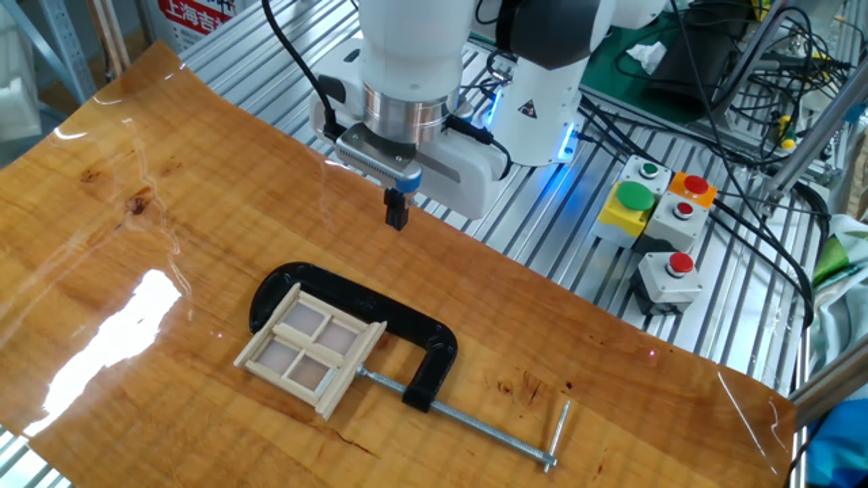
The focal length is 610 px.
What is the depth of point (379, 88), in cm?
48.9
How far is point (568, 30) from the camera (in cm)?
46.7
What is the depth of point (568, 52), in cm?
48.6
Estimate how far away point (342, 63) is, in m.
0.53
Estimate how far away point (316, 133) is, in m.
0.62
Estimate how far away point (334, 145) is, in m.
0.62
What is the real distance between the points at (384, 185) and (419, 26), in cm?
22.4
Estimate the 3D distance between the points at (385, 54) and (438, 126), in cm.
8.5
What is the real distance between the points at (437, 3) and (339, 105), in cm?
16.6
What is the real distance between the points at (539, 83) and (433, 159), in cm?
51.7
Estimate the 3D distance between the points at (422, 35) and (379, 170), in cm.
18.8
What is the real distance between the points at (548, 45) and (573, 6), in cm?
3.3
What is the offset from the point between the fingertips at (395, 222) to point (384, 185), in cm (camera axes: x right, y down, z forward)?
-0.8, -3.8, -5.2
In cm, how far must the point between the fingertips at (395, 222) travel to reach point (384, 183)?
6.6
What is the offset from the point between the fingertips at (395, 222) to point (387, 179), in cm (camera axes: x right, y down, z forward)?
-0.5, -4.3, -5.0
